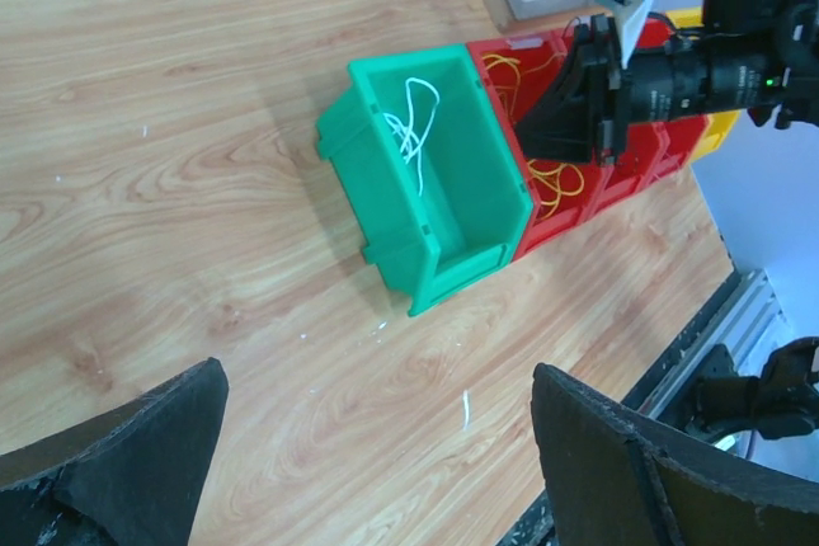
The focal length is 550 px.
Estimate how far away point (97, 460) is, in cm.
8.2
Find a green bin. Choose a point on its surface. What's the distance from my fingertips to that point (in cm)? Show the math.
Where the fingertips would meet: at (375, 374), depth ≈ 14.9 cm
Green bin: at (451, 234), depth ≈ 49.3 cm
Forward = object depth - fingertip depth = 49.3 - 14.9 = 34.4 cm
Right of the fingertips ≈ 6.5 cm
Down from the fingertips ≈ -8.5 cm
Total distance = √(forward² + right² + down²) = √(34.4² + 6.5² + (-8.5)²) = 36.0 cm
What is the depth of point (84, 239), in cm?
33.2
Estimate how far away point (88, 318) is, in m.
0.326
